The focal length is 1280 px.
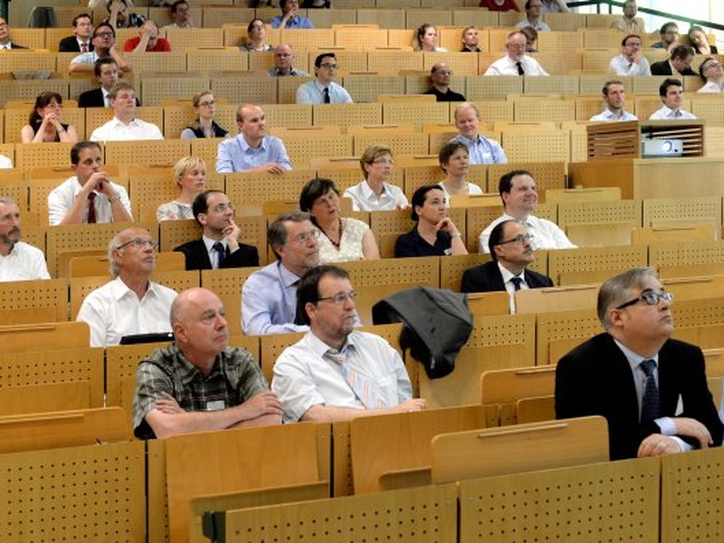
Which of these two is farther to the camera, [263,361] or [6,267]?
[6,267]

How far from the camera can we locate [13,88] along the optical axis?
930 centimetres

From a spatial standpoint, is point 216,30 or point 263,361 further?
point 216,30

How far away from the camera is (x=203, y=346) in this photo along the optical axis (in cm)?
402

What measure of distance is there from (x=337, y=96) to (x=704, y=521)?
22.3ft

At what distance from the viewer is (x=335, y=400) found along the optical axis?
4.22 metres

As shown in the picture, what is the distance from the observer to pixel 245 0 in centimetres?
1253

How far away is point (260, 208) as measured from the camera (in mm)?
7095

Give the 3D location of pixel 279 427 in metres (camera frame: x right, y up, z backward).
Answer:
(-0.21, -0.40, -3.33)

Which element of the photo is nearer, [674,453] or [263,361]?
[674,453]

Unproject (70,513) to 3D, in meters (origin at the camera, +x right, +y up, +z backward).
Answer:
(-0.72, -0.59, -3.15)

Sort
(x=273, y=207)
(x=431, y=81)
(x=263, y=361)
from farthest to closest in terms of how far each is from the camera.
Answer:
(x=431, y=81) → (x=273, y=207) → (x=263, y=361)

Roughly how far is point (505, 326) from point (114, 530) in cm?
199

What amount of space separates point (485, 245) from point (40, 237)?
7.03 ft

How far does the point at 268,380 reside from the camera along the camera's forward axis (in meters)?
4.50

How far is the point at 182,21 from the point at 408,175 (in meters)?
4.50

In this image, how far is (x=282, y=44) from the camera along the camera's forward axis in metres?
10.8

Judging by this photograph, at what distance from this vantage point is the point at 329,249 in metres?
6.08

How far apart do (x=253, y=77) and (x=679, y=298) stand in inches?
196

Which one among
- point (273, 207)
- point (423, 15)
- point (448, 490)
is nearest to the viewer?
point (448, 490)

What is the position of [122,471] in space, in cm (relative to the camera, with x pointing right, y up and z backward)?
(-60, -50, -320)

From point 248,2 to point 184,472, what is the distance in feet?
32.1

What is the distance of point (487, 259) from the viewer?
5799 mm
